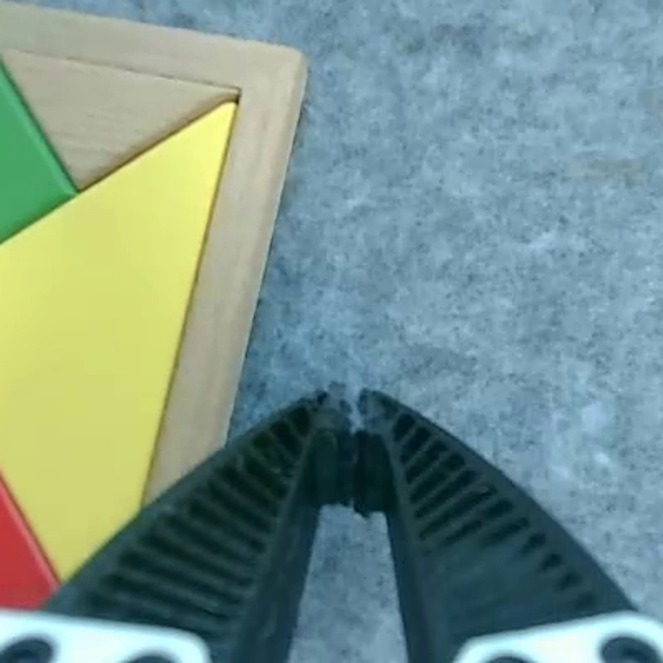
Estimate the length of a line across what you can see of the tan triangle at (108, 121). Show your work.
True span ≈ 2.1 cm
Endpoints: (99, 177), (118, 70)
Apparent span = √((118 - 99)² + (177 - 70)²) = 109 px
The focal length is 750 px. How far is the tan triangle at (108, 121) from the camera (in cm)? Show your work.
Depth = focal length × true span / apparent span = 750 × 2.1 / 109 = 14.4 cm
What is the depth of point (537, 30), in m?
0.151
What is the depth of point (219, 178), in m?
0.137
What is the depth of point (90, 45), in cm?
14.2
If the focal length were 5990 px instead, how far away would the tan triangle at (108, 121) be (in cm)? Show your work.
Depth = focal length × true span / apparent span = 5990 × 2.1 / 109 = 115.4 cm
